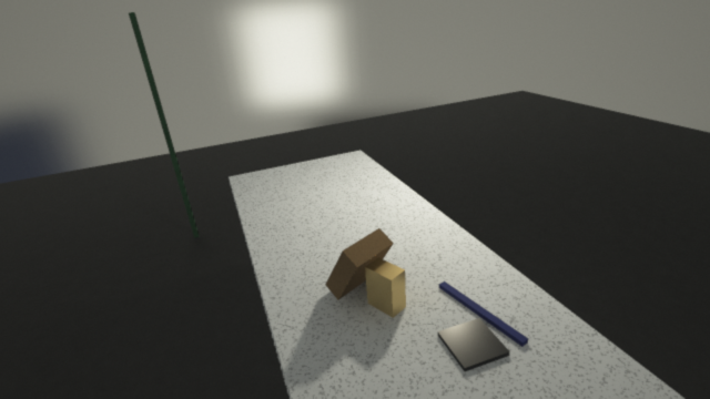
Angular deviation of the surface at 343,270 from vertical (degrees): 0°
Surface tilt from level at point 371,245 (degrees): 31°
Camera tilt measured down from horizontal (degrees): 26°
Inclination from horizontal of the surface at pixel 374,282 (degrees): 90°
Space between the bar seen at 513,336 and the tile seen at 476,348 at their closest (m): 0.01 m
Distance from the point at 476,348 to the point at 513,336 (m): 0.08 m
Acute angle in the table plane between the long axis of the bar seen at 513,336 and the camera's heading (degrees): 31°
